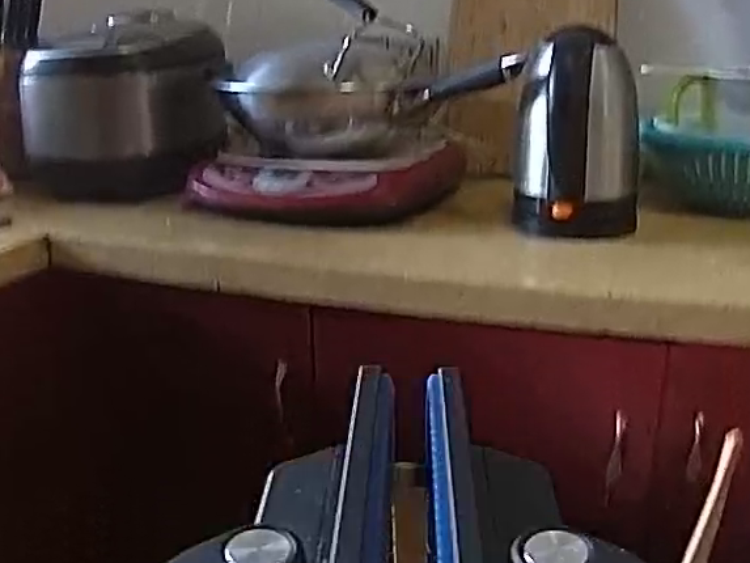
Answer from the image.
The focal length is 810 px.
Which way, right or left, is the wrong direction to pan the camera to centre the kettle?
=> left
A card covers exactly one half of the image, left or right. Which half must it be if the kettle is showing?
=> left
